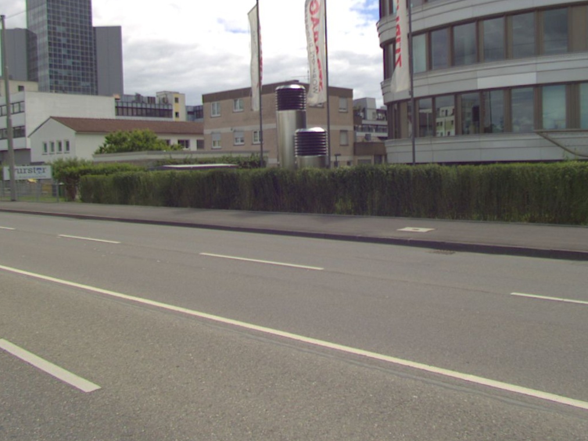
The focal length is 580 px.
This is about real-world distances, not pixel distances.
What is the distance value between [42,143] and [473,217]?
62.3 m

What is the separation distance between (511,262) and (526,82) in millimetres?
20435

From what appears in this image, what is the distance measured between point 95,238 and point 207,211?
21.1 feet

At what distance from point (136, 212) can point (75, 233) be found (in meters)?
5.45

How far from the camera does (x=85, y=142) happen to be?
6241 cm

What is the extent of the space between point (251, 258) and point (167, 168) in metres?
18.9

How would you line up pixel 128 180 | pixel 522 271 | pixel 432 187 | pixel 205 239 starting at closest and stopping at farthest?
pixel 522 271
pixel 205 239
pixel 432 187
pixel 128 180

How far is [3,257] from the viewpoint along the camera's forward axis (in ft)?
37.6

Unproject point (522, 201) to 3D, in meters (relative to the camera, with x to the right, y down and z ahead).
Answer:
(5.47, -0.46, 13.99)

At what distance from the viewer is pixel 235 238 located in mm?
13751

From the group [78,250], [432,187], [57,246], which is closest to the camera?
[78,250]

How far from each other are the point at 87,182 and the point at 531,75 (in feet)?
72.2

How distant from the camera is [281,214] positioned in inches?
726

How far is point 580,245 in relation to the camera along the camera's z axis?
1025cm

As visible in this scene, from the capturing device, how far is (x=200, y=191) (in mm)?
22215

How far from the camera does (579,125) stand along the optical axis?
88.3ft

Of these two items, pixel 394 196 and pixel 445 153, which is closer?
pixel 394 196

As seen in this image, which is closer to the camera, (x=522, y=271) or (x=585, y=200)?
(x=522, y=271)

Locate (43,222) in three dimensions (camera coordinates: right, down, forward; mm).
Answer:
(-8878, 59, 20467)

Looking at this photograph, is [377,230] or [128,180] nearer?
[377,230]

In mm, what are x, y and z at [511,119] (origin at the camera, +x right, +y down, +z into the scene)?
(10627, -4799, 28284)

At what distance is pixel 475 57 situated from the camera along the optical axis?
1125 inches

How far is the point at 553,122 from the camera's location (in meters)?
27.4
